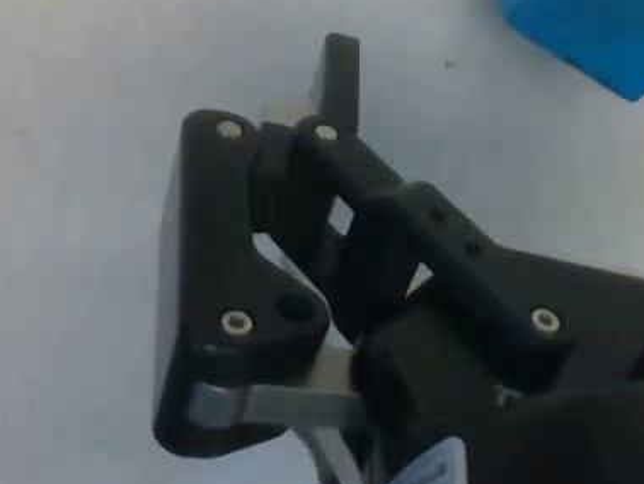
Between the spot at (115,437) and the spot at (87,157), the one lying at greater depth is the spot at (115,437).
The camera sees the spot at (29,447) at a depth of 48.9 centimeters.
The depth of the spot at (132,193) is 38.6 centimeters.
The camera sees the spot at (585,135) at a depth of 36.1 centimeters.
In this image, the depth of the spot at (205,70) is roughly 35.0 centimeters.
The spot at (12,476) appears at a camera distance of 50.3 centimeters.
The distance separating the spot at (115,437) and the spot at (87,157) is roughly 16.0 centimeters.
